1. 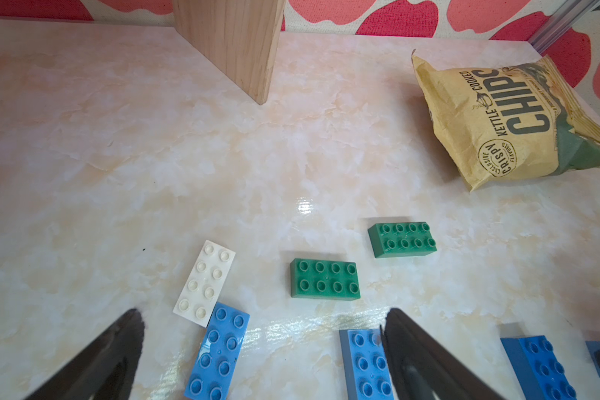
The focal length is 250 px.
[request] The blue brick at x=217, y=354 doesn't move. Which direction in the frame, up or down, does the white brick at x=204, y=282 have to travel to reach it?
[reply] down
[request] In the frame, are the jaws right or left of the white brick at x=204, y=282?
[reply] right
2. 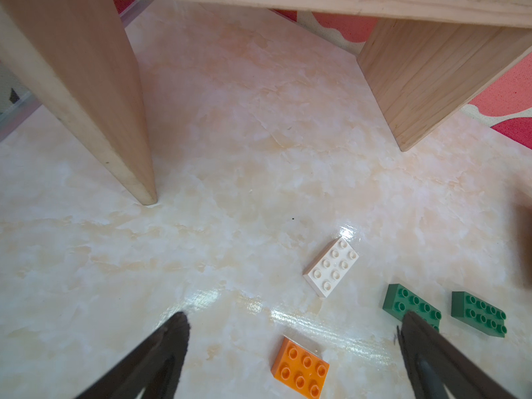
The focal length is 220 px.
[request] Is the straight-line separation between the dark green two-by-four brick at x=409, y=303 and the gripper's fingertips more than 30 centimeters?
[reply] no
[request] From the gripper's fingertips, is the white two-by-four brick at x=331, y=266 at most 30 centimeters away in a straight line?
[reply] yes
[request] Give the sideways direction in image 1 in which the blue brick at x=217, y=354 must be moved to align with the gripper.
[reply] right
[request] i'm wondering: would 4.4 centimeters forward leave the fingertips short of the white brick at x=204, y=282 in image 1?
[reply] yes
